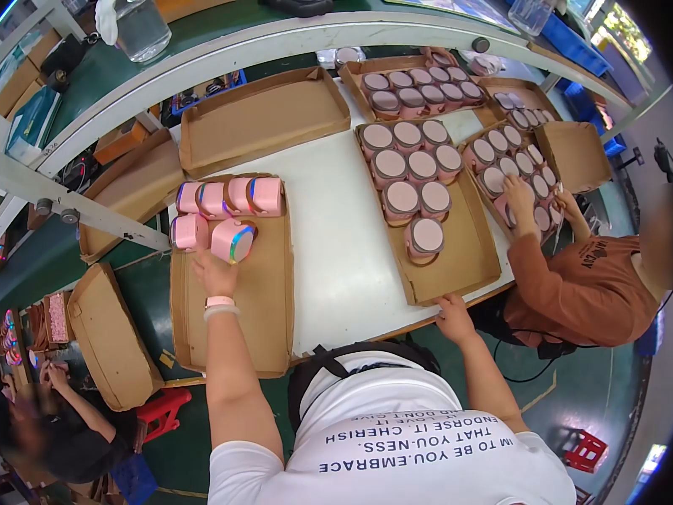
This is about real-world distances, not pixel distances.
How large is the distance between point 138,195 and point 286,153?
0.46 m

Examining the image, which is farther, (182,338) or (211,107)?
(211,107)

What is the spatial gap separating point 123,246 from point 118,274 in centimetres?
10.7

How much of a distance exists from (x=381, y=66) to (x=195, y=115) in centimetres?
68.5

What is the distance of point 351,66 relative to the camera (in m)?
0.72

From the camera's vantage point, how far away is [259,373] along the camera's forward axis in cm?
51.2

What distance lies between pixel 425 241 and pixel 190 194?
60.6 centimetres

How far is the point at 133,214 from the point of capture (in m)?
0.57

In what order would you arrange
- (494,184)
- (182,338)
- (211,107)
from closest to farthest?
(182,338) → (494,184) → (211,107)

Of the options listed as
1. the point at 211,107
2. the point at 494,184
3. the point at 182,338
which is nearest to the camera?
the point at 182,338

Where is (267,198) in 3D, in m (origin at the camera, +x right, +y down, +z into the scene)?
(-0.164, -0.130, 0.596)

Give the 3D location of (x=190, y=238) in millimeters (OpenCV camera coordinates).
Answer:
(-355, -37, 560)

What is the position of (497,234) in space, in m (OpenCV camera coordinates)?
(0.495, -0.058, 0.684)

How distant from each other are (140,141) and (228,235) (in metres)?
0.53

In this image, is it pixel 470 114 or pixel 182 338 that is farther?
pixel 470 114

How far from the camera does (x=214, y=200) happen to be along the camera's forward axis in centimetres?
58.6

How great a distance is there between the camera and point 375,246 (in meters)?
0.67

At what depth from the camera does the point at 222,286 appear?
0.46m

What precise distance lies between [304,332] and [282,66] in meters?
0.97

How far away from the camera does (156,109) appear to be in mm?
707

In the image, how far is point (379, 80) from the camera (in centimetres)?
68.8

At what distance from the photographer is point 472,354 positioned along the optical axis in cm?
42.8
